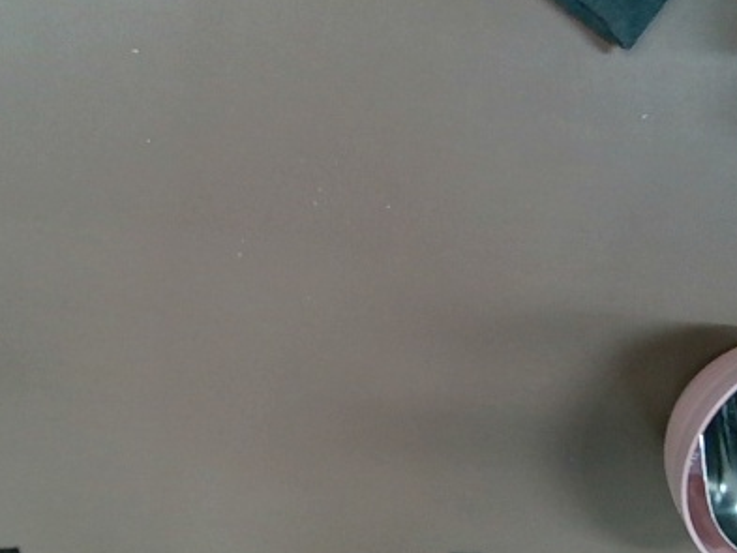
From where this photo was taken, how far away is the spot at pixel (623,169)?
A) 150 millimetres
B) 558 millimetres
C) 232 millimetres
D) 360 millimetres
B) 558 millimetres
Please tell me the depth of the spot at pixel (126,334) as seen from the camera.
A) 552 millimetres
B) 1190 millimetres
A) 552 millimetres
Give the depth of the spot at pixel (597,222) relative to the camera.
A) 566 millimetres
B) 905 millimetres
A) 566 millimetres
